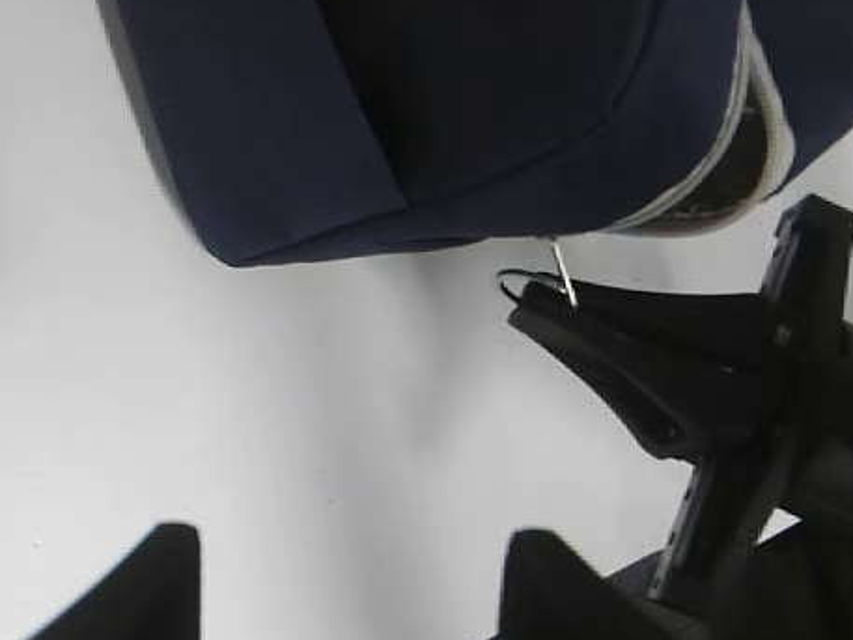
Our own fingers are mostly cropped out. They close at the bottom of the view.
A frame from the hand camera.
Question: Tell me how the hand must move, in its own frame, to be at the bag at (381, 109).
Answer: right by 0.7 cm, up by 5.2 cm and forward by 14.0 cm

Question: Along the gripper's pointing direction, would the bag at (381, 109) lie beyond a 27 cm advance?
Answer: nope

